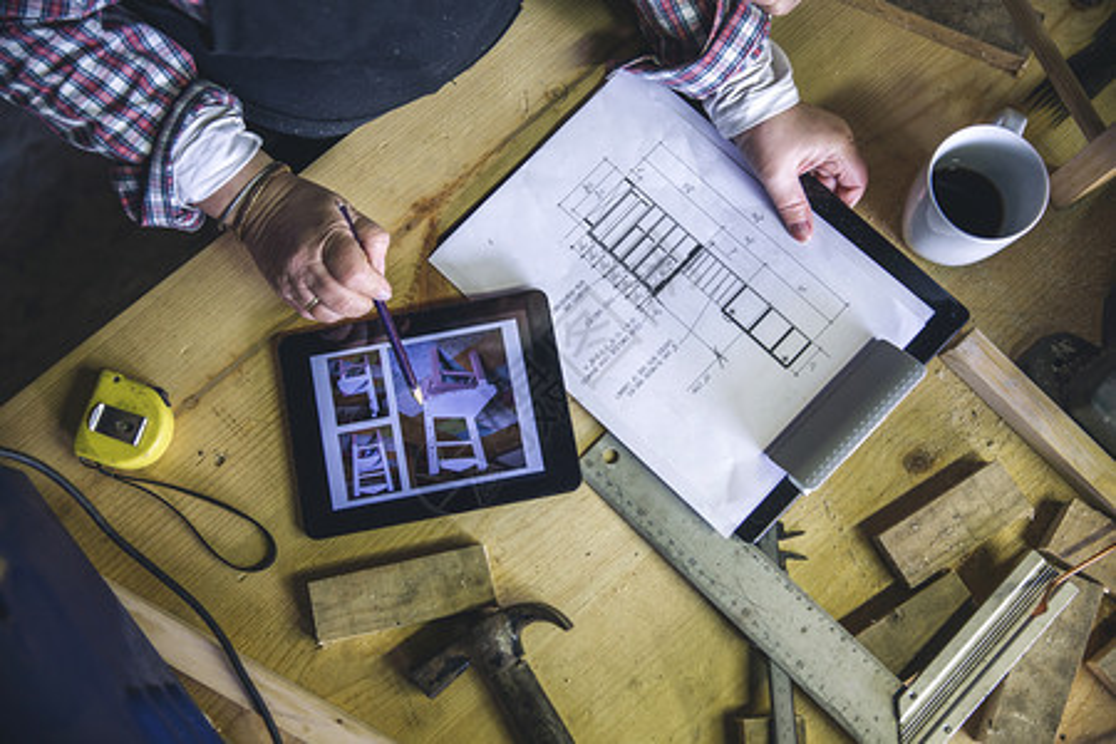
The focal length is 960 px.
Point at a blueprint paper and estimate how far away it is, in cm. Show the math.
Pixel: (675, 291)
Opposite edges: (536, 152), (799, 410)
Span in pixels = sqrt((799 - 536)**2 + (410 - 152)**2) = 368 px
Real span ~ 30.1 cm
Depth = focal length * real span / span in pixels = 960 * 30.1 / 368 = 78.5 cm
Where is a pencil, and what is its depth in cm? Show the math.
Pixel: (388, 323)
Opposite edges: (341, 202), (420, 405)
Span in pixels = sqrt((420 - 341)**2 + (405 - 202)**2) = 218 px
Real span ~ 17.3 cm
Depth = focal length * real span / span in pixels = 960 * 17.3 / 218 = 76.2 cm
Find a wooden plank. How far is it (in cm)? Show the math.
Pixel: (400, 593)
Opposite edges: (313, 613), (489, 574)
Span in pixels = sqrt((489 - 313)**2 + (613 - 574)**2) = 180 px
Real span ~ 14.1 cm
Depth = focal length * real span / span in pixels = 960 * 14.1 / 180 = 75.2 cm
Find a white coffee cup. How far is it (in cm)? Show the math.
Pixel: (975, 194)
Opposite edges: (918, 254), (1025, 120)
Span in pixels = sqrt((1025 - 918)**2 + (254 - 120)**2) = 171 px
Real span ~ 13.4 cm
Depth = focal length * real span / span in pixels = 960 * 13.4 / 171 = 75.2 cm
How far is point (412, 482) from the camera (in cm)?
76.6
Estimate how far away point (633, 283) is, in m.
0.79
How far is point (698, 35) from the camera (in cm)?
79.0
